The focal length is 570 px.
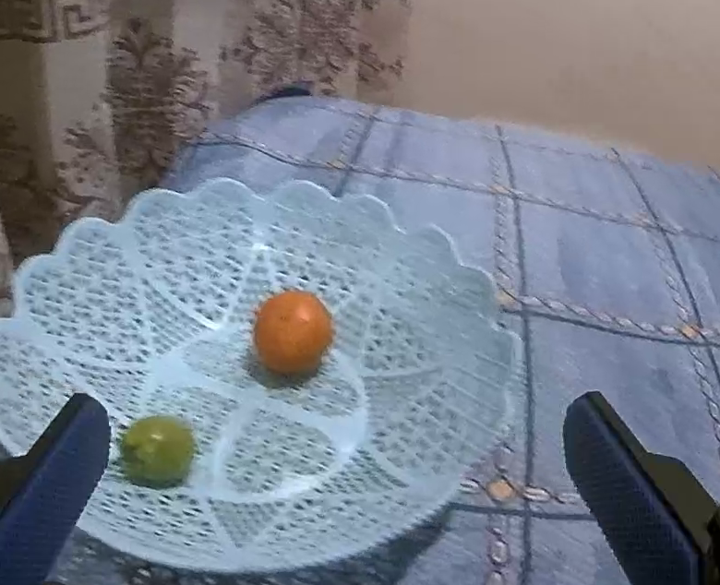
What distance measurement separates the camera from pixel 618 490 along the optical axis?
0.086 meters

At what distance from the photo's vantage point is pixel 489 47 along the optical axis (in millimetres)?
1077

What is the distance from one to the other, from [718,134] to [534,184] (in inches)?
36.01

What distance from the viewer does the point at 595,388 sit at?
282 millimetres

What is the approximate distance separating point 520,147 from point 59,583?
0.502 metres

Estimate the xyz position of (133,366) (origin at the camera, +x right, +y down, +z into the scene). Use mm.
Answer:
(-109, 38, 259)

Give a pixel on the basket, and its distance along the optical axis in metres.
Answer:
[413,283], 0.285 metres

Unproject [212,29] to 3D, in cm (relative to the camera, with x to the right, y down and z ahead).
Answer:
(-12.0, -21.5, 42.0)

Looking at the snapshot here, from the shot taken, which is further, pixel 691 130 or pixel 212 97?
pixel 691 130

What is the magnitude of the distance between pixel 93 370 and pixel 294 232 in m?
0.130

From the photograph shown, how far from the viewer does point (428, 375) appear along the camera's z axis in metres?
0.257

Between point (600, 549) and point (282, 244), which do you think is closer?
point (600, 549)

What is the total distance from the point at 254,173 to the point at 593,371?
0.893 feet

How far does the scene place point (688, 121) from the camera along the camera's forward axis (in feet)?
3.435

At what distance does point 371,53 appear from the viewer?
109.1 centimetres

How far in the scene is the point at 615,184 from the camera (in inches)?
18.59

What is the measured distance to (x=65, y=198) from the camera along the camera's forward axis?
292 millimetres

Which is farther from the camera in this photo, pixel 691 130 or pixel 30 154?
pixel 691 130
